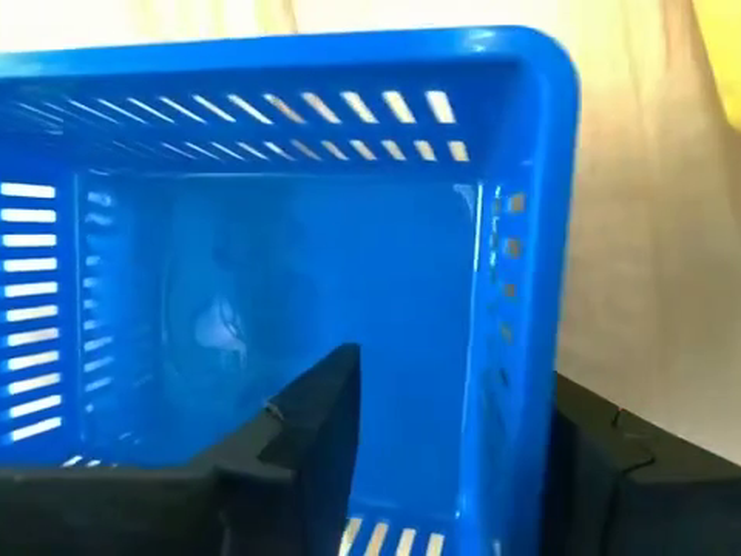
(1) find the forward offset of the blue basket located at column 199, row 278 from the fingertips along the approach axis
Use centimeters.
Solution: Approximately 4.5 centimeters.
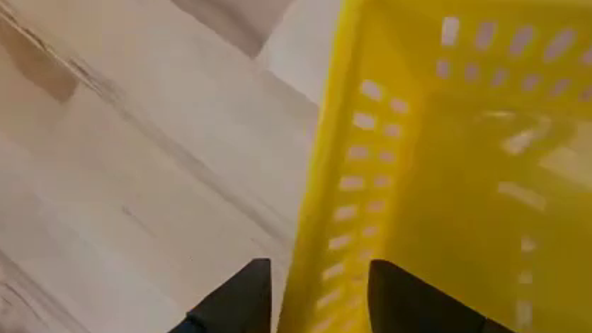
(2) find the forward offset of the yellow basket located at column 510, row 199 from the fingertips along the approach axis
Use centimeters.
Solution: Approximately 2.4 centimeters.
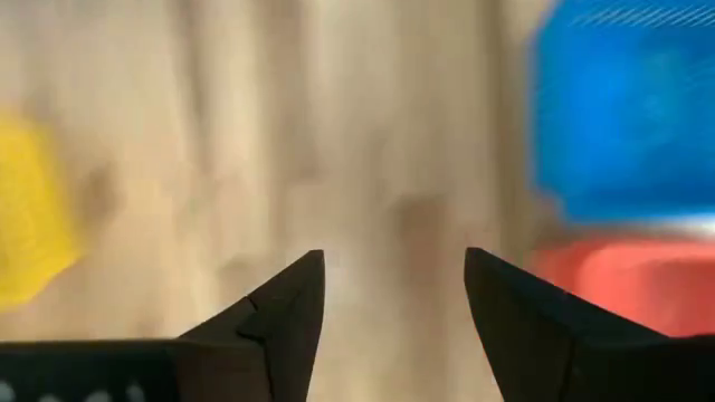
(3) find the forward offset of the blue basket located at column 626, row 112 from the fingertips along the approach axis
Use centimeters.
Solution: Approximately 15.7 centimeters.
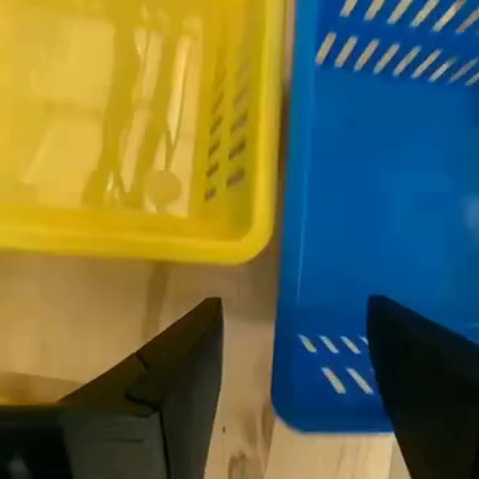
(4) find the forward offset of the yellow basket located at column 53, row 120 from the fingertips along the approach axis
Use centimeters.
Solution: Approximately 4.0 centimeters.
